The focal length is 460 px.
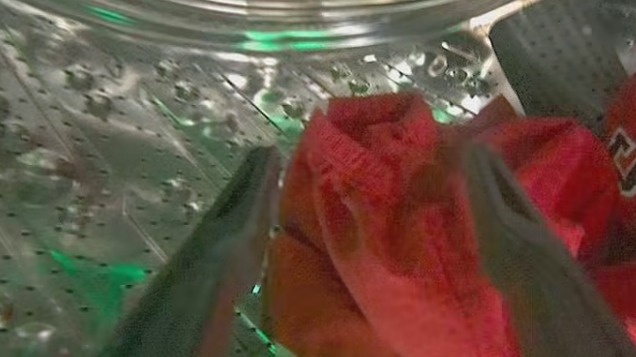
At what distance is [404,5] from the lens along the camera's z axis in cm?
34.6

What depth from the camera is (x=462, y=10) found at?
33.4 cm

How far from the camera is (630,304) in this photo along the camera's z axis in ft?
0.461

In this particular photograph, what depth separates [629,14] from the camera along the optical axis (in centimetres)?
27.5
